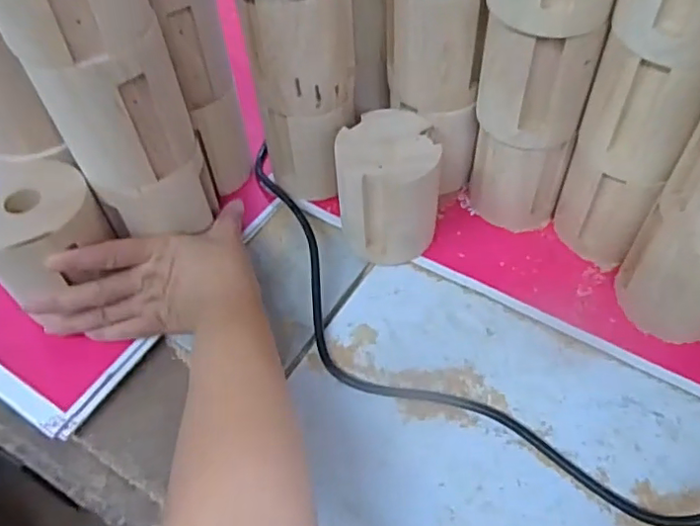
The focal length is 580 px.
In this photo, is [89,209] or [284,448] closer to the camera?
[284,448]

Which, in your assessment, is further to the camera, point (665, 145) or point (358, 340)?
point (358, 340)

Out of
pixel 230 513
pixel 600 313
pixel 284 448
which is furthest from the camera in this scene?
pixel 600 313

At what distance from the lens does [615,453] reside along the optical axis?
15.25 inches

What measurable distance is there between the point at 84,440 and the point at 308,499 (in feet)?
0.639

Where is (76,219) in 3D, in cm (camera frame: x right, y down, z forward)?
(-18.2, -3.1, 40.8)

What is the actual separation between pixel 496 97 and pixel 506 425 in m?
0.228

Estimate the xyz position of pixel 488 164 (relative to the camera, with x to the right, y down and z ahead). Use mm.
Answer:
(113, -80, 459)

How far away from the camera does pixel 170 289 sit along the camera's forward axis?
17.13 inches

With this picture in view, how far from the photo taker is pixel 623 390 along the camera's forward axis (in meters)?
0.414

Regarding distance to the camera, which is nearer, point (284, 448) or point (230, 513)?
point (230, 513)

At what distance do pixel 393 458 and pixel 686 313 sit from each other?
226mm

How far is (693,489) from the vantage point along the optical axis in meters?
0.373

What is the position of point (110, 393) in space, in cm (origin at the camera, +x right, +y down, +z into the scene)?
(-16.9, 9.0, 44.4)

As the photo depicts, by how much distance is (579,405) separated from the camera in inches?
16.03

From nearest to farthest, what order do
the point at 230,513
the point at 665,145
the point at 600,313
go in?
the point at 230,513
the point at 665,145
the point at 600,313

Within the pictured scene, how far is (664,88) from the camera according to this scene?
0.327 metres

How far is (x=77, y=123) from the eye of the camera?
0.371 m

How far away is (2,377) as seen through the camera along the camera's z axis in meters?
0.446

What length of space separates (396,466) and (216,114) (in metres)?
0.297

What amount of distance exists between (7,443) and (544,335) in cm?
40.3

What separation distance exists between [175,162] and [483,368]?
265mm

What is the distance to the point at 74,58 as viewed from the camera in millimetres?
330
